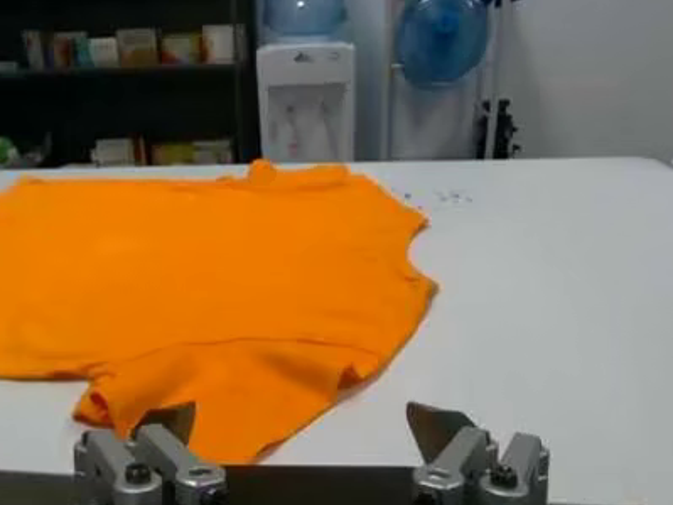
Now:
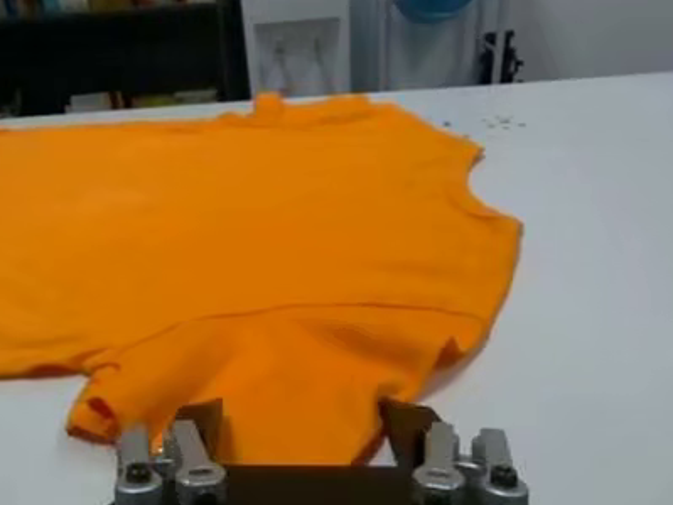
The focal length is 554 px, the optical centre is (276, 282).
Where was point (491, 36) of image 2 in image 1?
[487, 103]
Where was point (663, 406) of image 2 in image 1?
[492, 420]
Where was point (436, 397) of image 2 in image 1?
[336, 409]
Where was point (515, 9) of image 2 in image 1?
[510, 80]
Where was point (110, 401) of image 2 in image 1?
[106, 398]
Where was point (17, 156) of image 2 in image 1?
[47, 205]
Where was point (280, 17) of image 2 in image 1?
[291, 81]
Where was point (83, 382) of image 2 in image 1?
[87, 385]
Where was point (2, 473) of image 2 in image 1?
[26, 442]
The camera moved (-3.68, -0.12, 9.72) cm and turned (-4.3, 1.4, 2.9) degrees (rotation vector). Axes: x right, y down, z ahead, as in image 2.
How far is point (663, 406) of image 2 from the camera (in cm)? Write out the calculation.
Same point in image 1: (492, 420)
Lens distortion: small
With the camera's turn undone = (492, 420) rotated by (4.3, -1.4, -2.9) degrees = (479, 365)
Shift in x = 479 - 663 = -184 px
Pixels from centre = 479 - 276 = 203 px
Depth = (focal length * move right - pixels from centre * move ahead) / shift = (554 * (-3.68) - 203 * 9.72) / (-184) = (-2038.72 - 1973.16) / (-184) = -4011.88 / (-184) = 21.8 cm
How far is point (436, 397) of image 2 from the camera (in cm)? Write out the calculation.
Same point in image 1: (336, 409)
Lens distortion: small
With the camera's turn undone = (336, 409) rotated by (4.3, -1.4, -2.9) degrees = (327, 363)
Shift in x = 327 - 436 = -109 px
Pixels from centre = 327 - 276 = 51 px
Depth = (focal length * move right - pixels from centre * move ahead) / shift = (554 * (-3.68) - 51 * 9.72) / (-109) = (-2038.72 - 495.72) / (-109) = -2534.44 / (-109) = 23.3 cm
